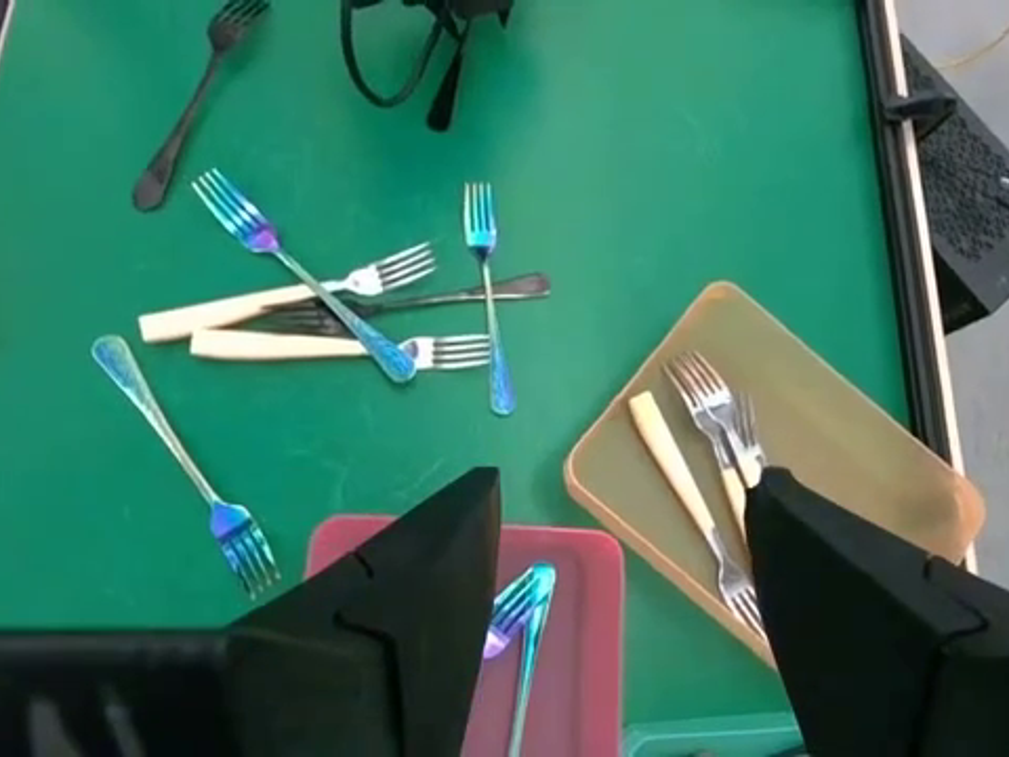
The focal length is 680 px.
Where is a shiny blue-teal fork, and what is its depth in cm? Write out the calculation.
Position in the image: (236, 211)
Edge pixels: (199, 176), (406, 379)
Size in pixels = sqrt((406 - 199)^2 + (379 - 176)^2) = 290 px
Actual size ≈ 21.6 cm
Distance from the camera = focal length * actual size / size in pixels = 680 * 21.6 / 290 = 50.6 cm
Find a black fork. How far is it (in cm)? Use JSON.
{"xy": [230, 34], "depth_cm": 51.0}
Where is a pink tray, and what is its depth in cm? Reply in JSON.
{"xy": [577, 682], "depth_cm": 45.4}
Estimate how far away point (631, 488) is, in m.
0.500
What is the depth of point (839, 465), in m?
0.536
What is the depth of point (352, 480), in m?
0.463
